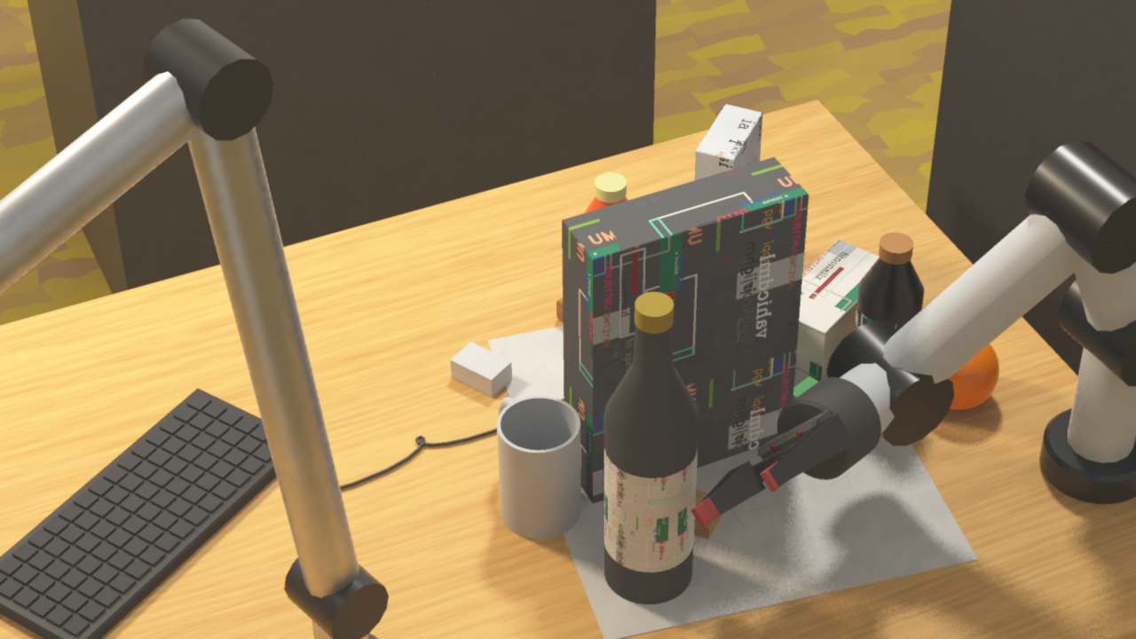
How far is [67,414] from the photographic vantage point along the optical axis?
6.844ft

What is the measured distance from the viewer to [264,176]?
1.456 m

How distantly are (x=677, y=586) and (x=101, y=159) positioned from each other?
0.731m

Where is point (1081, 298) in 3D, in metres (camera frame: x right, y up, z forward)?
(0.436, 0.018, 1.901)

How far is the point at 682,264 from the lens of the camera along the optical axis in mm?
1857

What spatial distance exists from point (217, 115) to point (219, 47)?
1.66 inches

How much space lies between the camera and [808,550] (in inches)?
76.59

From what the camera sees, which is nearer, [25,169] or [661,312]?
[661,312]

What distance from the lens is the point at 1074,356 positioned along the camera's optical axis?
2445 millimetres

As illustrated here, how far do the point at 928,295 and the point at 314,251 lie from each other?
0.617 meters

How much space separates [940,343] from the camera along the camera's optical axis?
186.1 cm

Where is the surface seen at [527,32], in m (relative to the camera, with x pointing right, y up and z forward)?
(-0.062, 0.440, 3.428)

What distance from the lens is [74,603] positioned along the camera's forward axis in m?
1.884

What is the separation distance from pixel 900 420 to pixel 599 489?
276mm

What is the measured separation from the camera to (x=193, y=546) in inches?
76.47

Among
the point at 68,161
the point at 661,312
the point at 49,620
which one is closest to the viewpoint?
the point at 68,161

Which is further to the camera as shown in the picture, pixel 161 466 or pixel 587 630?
pixel 161 466

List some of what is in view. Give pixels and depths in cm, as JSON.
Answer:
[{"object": "block", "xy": [481, 369], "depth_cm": 209.5}, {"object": "bottle", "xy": [650, 467], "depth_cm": 179.4}]
